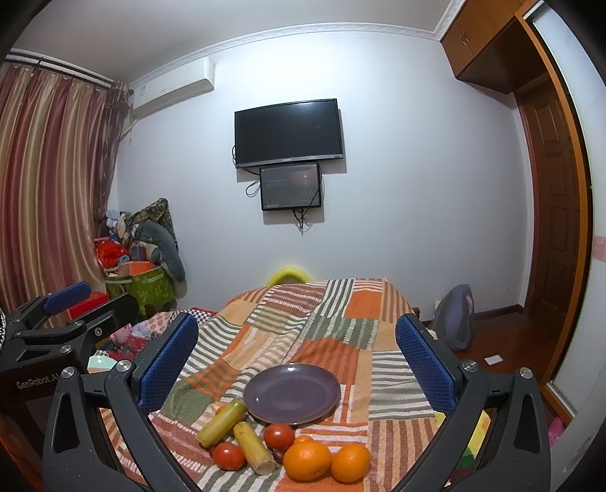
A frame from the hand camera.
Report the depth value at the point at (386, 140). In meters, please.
1.38 meters
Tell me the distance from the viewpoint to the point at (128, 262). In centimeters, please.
132 centimeters
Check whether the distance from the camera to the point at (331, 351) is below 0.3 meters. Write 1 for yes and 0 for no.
0
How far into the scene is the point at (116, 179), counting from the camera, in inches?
68 inches
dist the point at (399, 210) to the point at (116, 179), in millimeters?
2511 millimeters
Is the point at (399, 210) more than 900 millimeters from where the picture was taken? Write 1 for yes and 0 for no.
1
